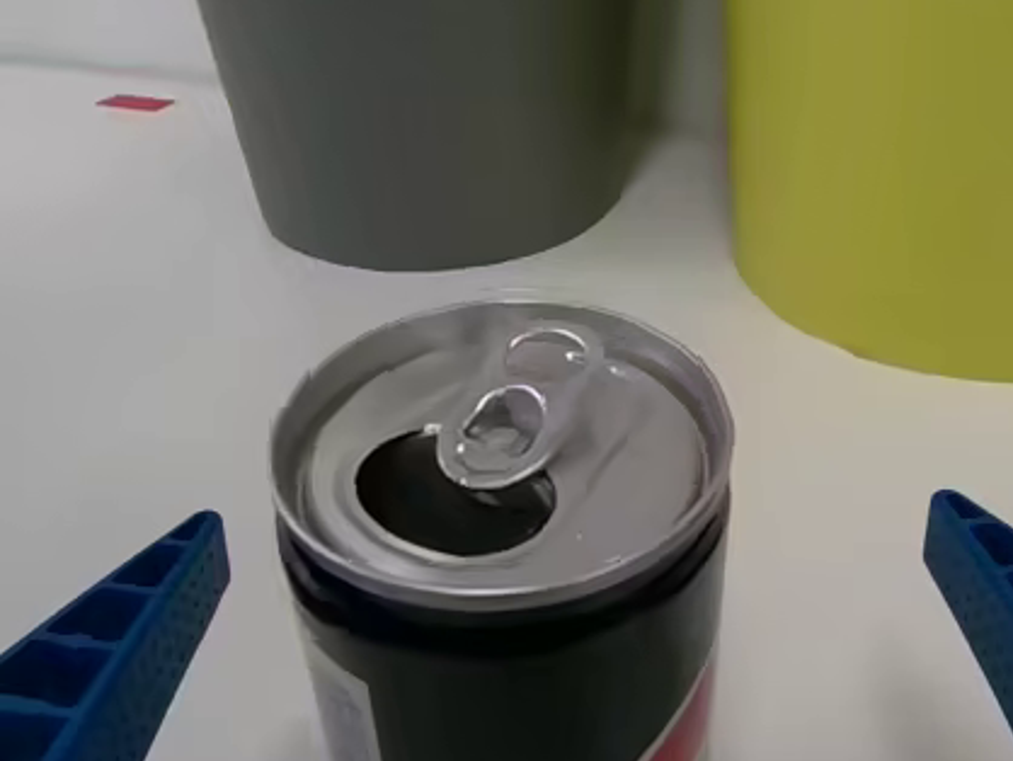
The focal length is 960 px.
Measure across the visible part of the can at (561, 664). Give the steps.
Real size ≈ 4.6 cm
Opposite edges: (308, 664), (716, 664)
Apparent size = 716 - 308 = 408 px
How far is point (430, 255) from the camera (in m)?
0.356
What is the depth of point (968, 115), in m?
0.249
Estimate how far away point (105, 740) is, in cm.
10.4
